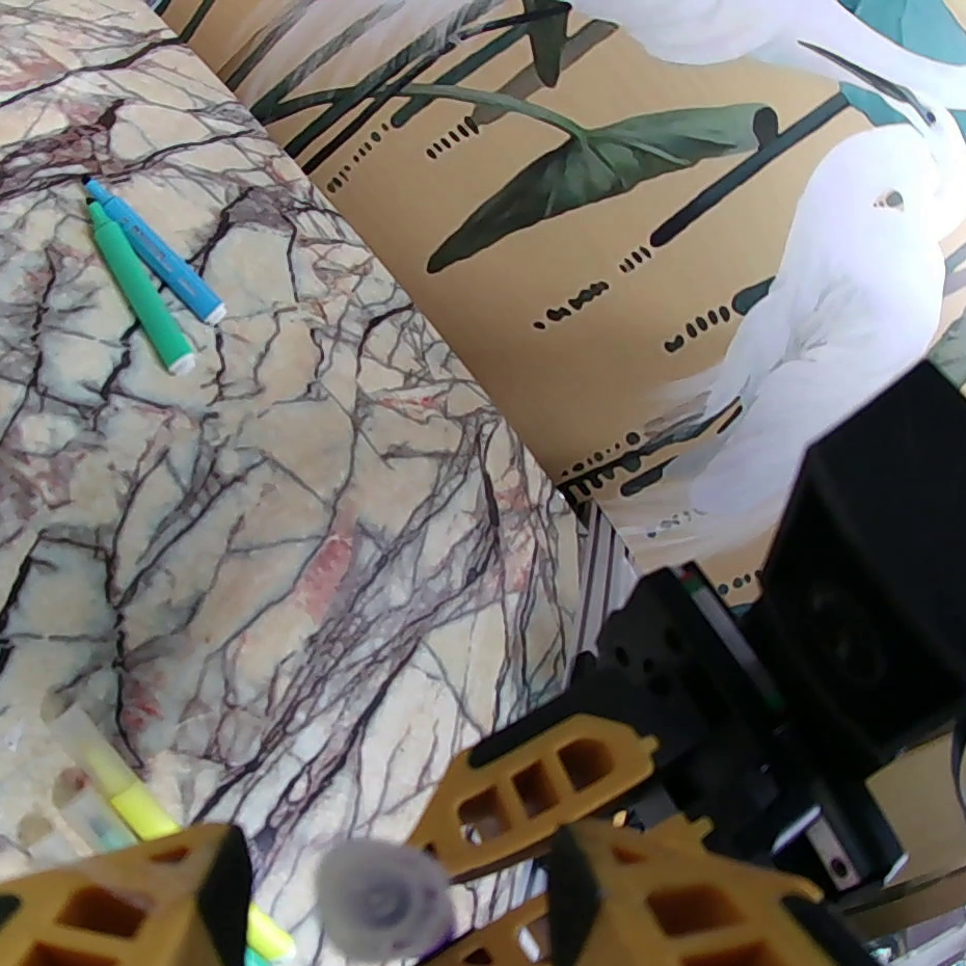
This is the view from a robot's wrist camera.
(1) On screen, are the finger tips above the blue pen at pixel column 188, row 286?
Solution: No.
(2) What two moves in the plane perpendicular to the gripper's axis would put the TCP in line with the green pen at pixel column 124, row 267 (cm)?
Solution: Shift 12.8 centimetres to the left and 4.7 centimetres up.
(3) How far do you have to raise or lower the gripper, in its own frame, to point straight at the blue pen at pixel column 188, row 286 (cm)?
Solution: The up/down offset of the blue pen at pixel column 188, row 286 from the tool axis, in the tool frame, is 3.0 centimetres up.
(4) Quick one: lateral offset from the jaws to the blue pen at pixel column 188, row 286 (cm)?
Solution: Approximately 9.8 centimetres to the left.
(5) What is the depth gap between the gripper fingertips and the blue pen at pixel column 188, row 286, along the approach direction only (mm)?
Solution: Approximately 316 millimetres.
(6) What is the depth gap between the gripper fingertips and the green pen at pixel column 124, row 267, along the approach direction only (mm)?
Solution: 296 millimetres in the pointing direction.
